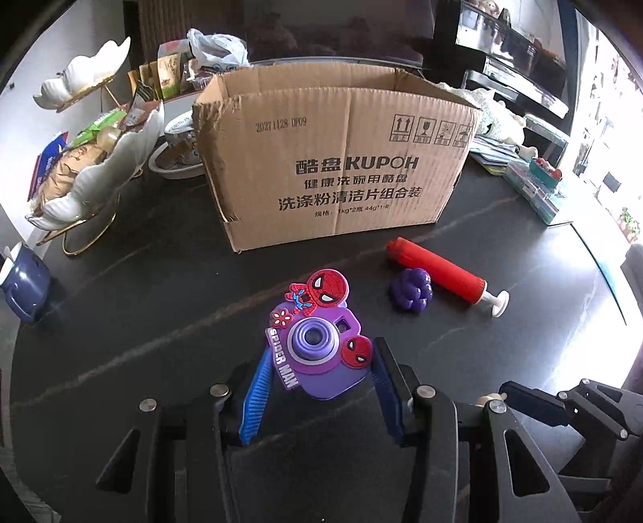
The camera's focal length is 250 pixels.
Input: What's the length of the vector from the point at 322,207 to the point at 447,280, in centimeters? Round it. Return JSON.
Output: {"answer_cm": 13}
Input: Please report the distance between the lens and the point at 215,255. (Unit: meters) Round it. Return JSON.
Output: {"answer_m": 0.24}
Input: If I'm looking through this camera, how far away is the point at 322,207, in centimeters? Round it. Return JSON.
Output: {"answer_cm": 22}
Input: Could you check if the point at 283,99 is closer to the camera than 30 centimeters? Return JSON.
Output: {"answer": true}
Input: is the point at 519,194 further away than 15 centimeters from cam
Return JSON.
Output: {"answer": true}
